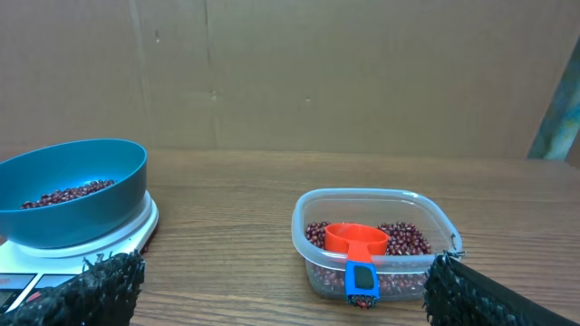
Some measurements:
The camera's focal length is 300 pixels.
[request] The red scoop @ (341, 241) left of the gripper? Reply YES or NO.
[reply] NO
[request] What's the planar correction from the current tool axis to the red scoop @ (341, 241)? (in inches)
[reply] To line the gripper up with the red scoop @ (341, 241) in its own frame, it should move 2.0 inches to the right and 4.5 inches down.
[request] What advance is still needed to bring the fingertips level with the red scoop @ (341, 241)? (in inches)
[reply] In the gripper's forward direction, the gap from the tips to the red scoop @ (341, 241) measures 6.0 inches.
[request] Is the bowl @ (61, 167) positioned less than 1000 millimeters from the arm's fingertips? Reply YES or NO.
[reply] YES
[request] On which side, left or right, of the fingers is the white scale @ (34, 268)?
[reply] In this image, the white scale @ (34, 268) sits on the gripper's left.
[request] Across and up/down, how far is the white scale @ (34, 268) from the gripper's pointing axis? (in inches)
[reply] To line the gripper up with the white scale @ (34, 268) in its own frame, it should move 10.3 inches to the left and 6.1 inches down.
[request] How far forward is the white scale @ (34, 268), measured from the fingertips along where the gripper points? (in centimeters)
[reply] The remaining forward travel before the fingers are even with the white scale @ (34, 268) is 15.5 centimeters.
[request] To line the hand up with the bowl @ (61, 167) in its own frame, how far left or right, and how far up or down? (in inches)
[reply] The sideways and vertical offset from the gripper's axis to the bowl @ (61, 167) is 12.0 inches to the left and 3.8 inches down.
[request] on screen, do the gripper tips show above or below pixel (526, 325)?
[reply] In the photo, the gripper tips are above pixel (526, 325).
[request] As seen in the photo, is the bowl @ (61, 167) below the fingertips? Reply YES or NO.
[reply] NO.
